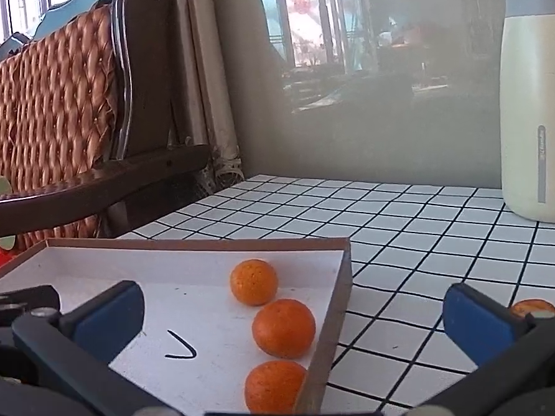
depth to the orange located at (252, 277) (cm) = 36.0
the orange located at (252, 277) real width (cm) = 3.8
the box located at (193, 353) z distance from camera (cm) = 31.4
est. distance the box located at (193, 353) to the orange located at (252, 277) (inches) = 3.1
